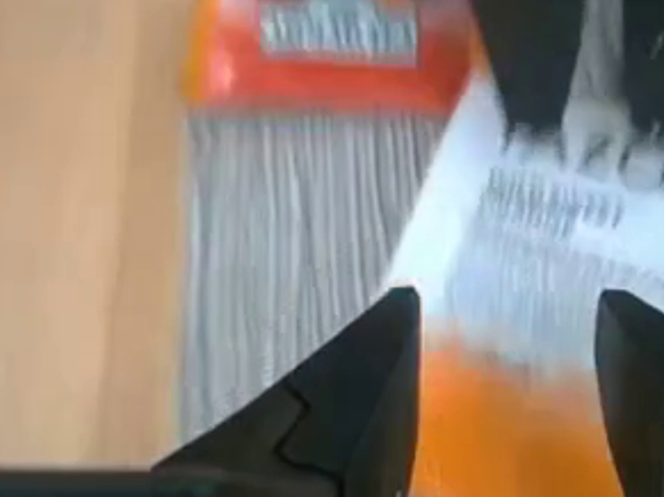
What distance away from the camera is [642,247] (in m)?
0.13

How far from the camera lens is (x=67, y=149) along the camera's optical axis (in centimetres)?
16.4

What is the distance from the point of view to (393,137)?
152 mm

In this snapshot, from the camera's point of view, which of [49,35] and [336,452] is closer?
[336,452]

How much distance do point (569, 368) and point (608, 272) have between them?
0.02m

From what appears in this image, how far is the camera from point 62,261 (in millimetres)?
155

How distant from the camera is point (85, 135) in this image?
0.17 metres

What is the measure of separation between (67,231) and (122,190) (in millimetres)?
13

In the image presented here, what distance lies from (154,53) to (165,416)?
0.260 feet

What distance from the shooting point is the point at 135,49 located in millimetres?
171

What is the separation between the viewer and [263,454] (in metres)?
0.06

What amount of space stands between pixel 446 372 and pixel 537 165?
0.04 m

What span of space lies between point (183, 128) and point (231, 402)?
0.06 m

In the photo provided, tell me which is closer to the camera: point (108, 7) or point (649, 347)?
point (649, 347)

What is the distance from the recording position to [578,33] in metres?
0.10

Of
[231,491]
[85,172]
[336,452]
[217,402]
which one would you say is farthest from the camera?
[85,172]

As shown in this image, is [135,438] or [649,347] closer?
[649,347]

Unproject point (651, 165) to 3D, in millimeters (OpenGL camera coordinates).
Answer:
(60, 16, -133)

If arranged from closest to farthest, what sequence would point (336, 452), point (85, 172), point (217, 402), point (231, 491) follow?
point (231, 491) < point (336, 452) < point (217, 402) < point (85, 172)

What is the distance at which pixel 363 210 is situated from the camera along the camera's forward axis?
0.15 m

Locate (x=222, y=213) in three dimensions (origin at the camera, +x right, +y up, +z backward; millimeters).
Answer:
(-21, 7, -153)

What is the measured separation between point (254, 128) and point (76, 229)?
0.04 metres

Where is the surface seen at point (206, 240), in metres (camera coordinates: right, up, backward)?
(-0.024, 0.002, -0.151)
